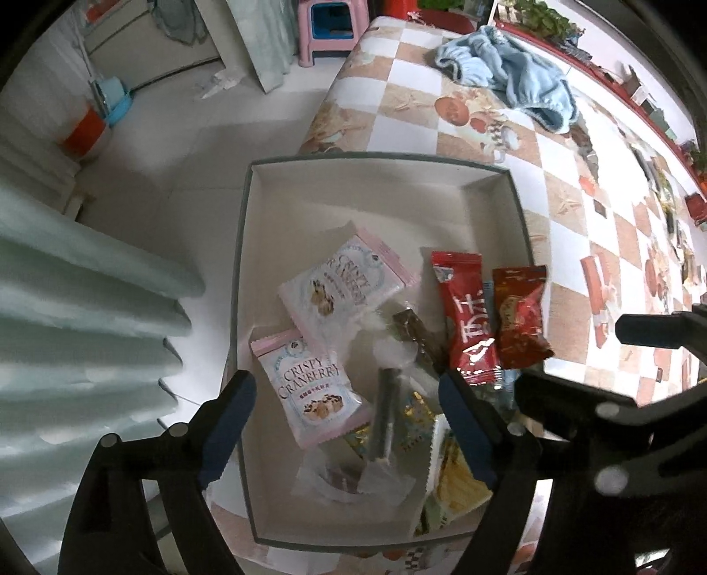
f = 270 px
Is the spot at pixel <222, 123> at a shallower depth than the spot at pixel <485, 435>?
[a] Yes
[b] No
[b] No
Is the spot at pixel <426, 191> in excess of 0.09 m from the lens?
[a] Yes
[b] No
[a] Yes
Measure the straight-line distance from the spot at pixel <485, 435> to the spot at pixel <222, 123>.
[a] 0.789 m
[b] 0.284 m
[c] 0.474 m
[d] 1.315 m
[d] 1.315 m
Work out how far the spot at pixel <182, 342> is from the camera's viewpoint.
[a] 0.770 m
[b] 0.406 m
[a] 0.770 m
Say the depth of the spot at pixel <477, 201>.
[a] 0.114 m
[b] 0.065 m
[c] 0.200 m
[c] 0.200 m
